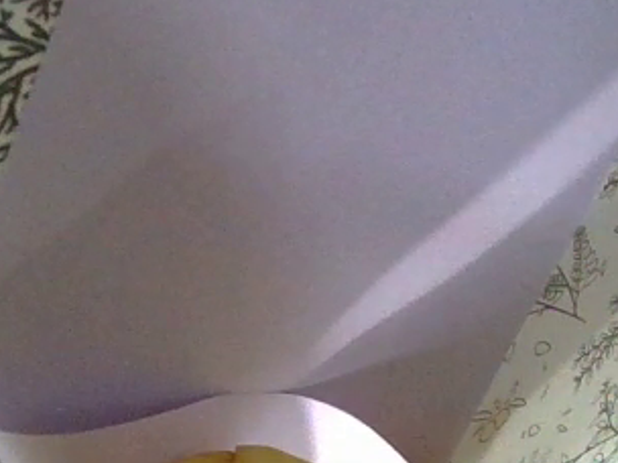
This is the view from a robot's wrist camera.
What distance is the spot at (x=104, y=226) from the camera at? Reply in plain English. 0.075 m.
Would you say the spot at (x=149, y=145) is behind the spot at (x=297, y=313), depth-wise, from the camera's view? no
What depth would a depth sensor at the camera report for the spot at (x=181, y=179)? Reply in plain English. The depth is 0.079 m.
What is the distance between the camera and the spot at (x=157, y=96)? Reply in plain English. The camera is 0.073 m from the spot at (x=157, y=96).
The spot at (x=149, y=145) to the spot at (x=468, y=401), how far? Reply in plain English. approx 0.089 m
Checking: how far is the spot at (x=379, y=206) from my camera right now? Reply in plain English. About 0.103 m from the camera.
